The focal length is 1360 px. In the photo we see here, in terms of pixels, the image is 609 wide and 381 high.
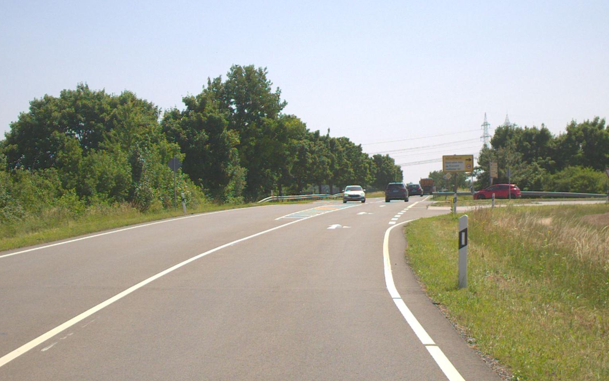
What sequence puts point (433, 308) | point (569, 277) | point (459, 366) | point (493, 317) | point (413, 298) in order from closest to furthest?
1. point (459, 366)
2. point (493, 317)
3. point (433, 308)
4. point (413, 298)
5. point (569, 277)

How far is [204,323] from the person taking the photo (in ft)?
48.1

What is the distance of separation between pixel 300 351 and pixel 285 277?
9556 mm

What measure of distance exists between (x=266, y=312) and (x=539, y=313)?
3.21m

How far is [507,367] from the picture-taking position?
11509 mm

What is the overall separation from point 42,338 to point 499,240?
69.2ft

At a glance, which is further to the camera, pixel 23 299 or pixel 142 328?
pixel 23 299

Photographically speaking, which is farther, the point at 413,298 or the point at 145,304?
the point at 413,298

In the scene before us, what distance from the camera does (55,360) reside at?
1152 centimetres

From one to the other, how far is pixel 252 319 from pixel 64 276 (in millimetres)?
7086

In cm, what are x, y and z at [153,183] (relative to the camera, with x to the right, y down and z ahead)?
(-808, -36, 7281)

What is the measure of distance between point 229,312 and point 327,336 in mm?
2620

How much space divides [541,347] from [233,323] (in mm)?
3515

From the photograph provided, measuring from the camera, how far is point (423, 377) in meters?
10.7

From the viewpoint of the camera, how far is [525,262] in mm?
26035

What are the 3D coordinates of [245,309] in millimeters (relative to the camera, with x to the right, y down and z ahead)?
(-706, 1419, 16267)

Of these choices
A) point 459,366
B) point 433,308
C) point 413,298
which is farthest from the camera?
point 413,298

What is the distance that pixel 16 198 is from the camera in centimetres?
4692

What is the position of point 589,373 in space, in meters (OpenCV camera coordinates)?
(2.36, 1.50, 11.26)

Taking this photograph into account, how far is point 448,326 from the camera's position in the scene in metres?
14.4

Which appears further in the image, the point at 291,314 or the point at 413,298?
the point at 413,298

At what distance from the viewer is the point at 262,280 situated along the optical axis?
21180 millimetres

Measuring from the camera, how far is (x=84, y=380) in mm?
10368
